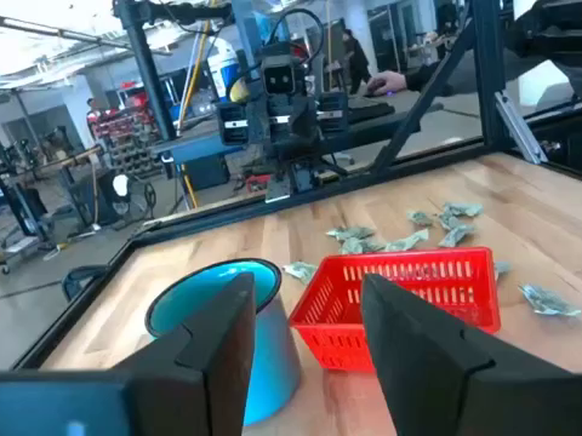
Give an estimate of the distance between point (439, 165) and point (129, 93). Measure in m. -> 3.805 m.
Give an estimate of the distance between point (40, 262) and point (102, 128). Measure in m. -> 1.379 m.
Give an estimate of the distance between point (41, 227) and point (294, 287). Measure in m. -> 3.944 m.
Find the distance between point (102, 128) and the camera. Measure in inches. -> 146.2 in.
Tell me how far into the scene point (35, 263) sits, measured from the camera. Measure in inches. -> 125.2 in.
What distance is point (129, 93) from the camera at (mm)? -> 3816 mm.
